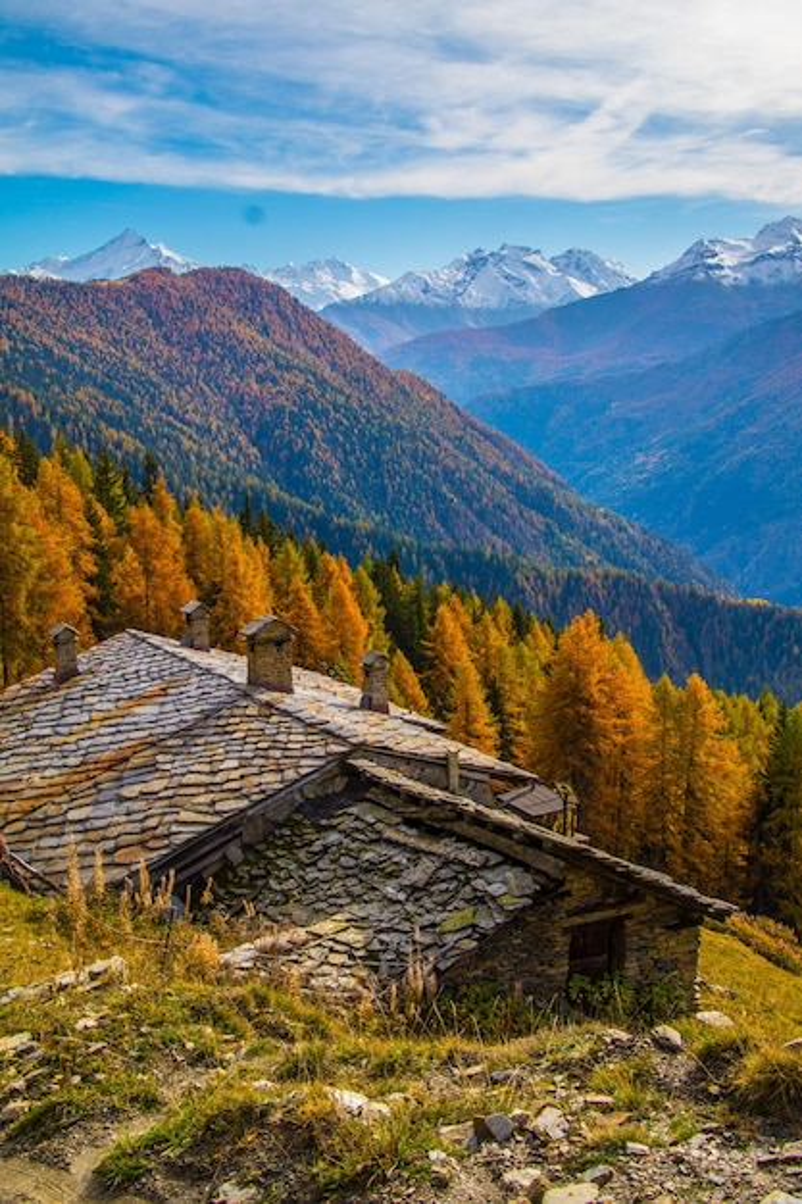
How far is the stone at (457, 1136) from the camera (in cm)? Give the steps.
Edges: (439, 1134), (475, 1134)
Physical size ~ 25.2 cm
Size in the image = 475 - 439 = 36 px
Focal length ~ 880 px
Depth = focal length * physical size / size in the image = 880 * 25.2 / 36 = 616.0 cm
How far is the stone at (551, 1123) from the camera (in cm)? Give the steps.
Edges: (528, 1126), (568, 1126)
Physical size ~ 28.2 cm
Size in the image = 568 - 528 = 40 px
Depth = focal length * physical size / size in the image = 880 * 28.2 / 40 = 620.4 cm
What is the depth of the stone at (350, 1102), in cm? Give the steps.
Edges: (326, 1092), (367, 1105)
Physical size ~ 31.0 cm
Size in the image = sqrt((367 - 326)**2 + (1105 - 1092)**2) = 43 px
Depth = focal length * physical size / size in the image = 880 * 31.0 / 43 = 634.4 cm
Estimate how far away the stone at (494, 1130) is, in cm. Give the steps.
Edges: (473, 1128), (515, 1128)
Physical size ~ 29.4 cm
Size in the image = 515 - 473 = 42 px
Depth = focal length * physical size / size in the image = 880 * 29.4 / 42 = 616.0 cm
